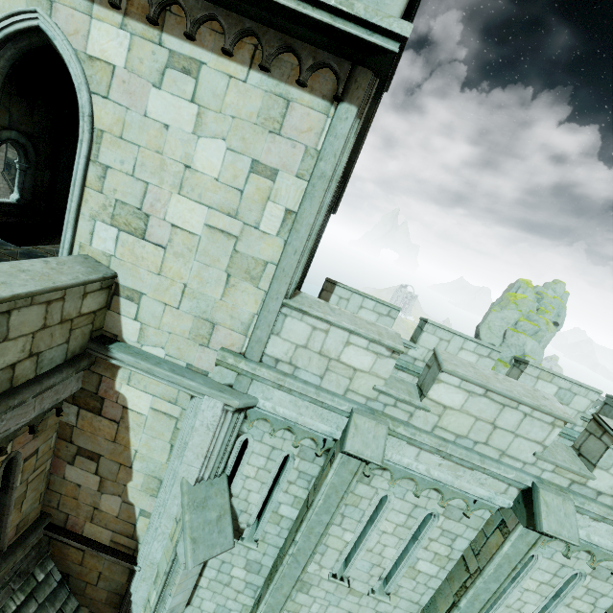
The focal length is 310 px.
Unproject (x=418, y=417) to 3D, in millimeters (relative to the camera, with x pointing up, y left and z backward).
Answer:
(-1966, -1982, -5428)

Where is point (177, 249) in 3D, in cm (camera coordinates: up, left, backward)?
(94, 213, -509)

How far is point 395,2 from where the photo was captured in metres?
3.59

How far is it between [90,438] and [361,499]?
5.59 metres

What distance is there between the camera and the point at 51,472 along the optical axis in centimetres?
649

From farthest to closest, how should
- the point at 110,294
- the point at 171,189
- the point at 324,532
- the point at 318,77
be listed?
the point at 324,532 → the point at 110,294 → the point at 171,189 → the point at 318,77

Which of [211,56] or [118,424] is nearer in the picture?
[211,56]

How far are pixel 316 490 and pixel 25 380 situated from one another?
5.03 m

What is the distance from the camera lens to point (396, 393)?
5.35 meters

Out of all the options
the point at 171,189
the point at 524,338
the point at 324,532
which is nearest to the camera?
the point at 171,189

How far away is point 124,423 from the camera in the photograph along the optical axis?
6.02 m

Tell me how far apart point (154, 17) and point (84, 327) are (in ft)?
15.4

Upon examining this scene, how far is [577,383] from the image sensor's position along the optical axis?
27.8ft

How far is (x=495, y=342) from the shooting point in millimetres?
41893

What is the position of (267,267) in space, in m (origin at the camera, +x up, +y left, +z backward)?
(0.64, 0.64, -5.02)

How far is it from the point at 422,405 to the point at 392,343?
1248mm

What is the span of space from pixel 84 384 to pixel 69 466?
205 centimetres

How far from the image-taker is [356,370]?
210 inches

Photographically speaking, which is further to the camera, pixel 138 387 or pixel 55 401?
pixel 138 387

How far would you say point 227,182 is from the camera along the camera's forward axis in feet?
15.6

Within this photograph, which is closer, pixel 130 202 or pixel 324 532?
pixel 130 202

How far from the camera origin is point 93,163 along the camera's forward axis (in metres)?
4.86

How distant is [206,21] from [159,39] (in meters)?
0.73
